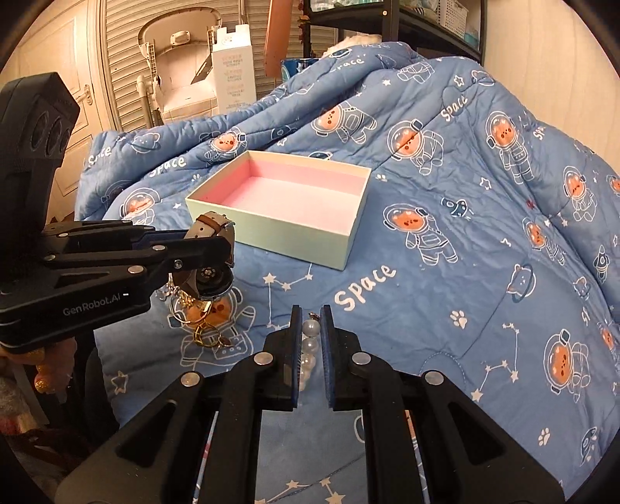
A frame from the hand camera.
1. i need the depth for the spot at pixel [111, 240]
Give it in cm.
11.1 cm.
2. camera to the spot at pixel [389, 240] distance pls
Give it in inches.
10.8 in.
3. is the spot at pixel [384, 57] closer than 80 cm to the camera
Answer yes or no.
Yes.
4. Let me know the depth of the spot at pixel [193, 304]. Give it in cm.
21.2 cm.
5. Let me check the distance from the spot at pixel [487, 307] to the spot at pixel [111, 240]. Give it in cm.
34.0 cm.
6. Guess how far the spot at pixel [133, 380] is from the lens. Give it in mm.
143 mm.
